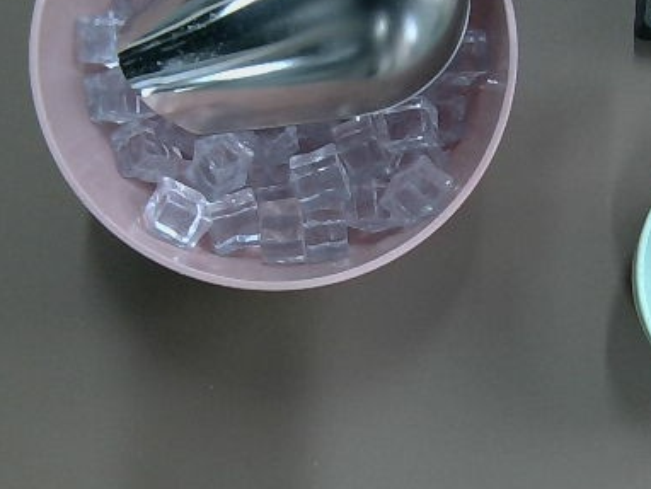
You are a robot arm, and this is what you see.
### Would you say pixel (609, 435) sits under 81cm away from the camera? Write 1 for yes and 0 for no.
1

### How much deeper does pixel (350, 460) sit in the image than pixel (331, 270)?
Roughly 6.8cm.

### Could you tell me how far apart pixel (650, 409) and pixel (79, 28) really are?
Roughly 32.9cm.

